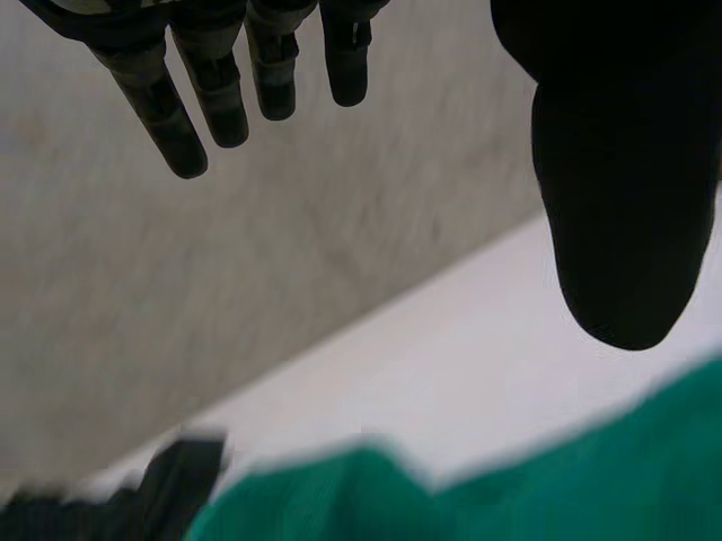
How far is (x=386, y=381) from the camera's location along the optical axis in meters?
0.471

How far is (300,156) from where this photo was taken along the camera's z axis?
65.0 centimetres

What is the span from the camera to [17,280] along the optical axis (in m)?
0.513

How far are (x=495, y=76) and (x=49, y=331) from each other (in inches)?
31.47

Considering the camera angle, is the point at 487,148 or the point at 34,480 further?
the point at 487,148

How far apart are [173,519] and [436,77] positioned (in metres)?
0.713

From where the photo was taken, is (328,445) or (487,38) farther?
(487,38)

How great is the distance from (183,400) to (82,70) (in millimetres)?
434

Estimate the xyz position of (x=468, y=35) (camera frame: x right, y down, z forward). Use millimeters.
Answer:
(186, -418, 768)

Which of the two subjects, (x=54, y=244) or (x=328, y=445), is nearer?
(x=328, y=445)

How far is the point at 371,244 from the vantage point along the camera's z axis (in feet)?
2.319

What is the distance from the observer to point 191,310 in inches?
23.46

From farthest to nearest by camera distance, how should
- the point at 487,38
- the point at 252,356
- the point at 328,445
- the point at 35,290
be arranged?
the point at 487,38 → the point at 252,356 → the point at 35,290 → the point at 328,445

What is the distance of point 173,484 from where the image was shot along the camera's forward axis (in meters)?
0.383

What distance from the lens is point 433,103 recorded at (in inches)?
29.29

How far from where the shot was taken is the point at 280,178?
64.0cm

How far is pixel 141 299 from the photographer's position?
56.9 cm

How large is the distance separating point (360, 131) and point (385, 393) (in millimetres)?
421

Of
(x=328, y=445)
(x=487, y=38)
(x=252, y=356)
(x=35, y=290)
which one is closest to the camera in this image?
(x=328, y=445)

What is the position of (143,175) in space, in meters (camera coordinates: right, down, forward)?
(-0.279, -0.127, 0.564)

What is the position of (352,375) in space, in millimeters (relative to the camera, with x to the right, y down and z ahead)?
(-11, 120, 523)

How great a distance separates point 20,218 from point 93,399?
23.5cm

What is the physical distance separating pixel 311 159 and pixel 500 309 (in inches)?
13.62
